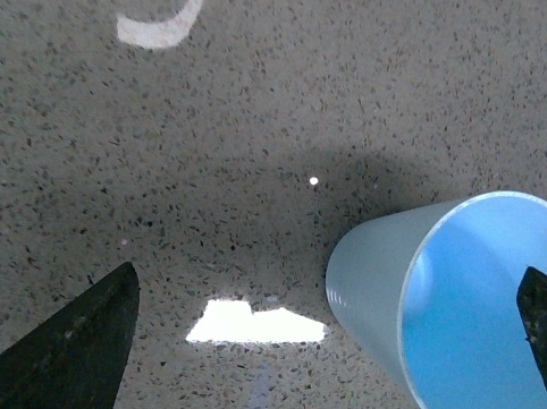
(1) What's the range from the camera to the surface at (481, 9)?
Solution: ~23.8 cm
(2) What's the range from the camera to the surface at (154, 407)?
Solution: ~18.7 cm
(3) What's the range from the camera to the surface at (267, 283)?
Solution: ~20.1 cm
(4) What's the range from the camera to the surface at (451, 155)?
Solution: ~22.9 cm
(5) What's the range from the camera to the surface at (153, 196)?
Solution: ~18.9 cm
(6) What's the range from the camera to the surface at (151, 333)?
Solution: ~18.8 cm
